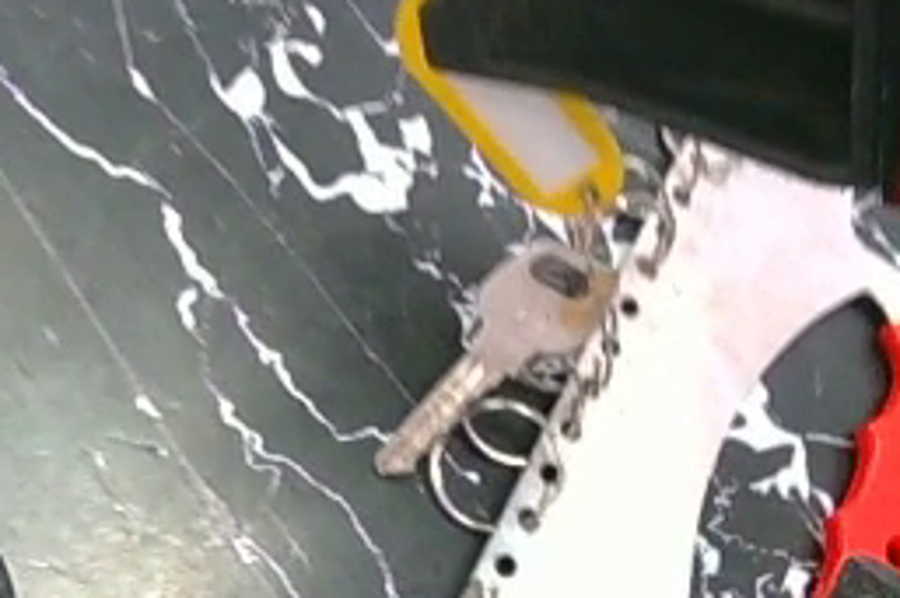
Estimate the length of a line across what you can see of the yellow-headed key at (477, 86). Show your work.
Actual span ≈ 4.9 cm
Edges: (398, 21), (616, 201)
Span in pixels = √((616 − 398)² + (201 − 21)²) = 283 px
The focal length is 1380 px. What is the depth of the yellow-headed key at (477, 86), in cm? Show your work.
Depth = focal length × actual span / span in pixels = 1380 × 4.9 / 283 = 23.9 cm
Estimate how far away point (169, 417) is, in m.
0.233
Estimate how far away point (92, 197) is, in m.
0.241
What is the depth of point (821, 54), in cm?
17.9
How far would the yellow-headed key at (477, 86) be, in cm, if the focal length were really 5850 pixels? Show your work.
Depth = focal length × actual span / span in pixels = 5850 × 4.9 / 283 = 101.3 cm
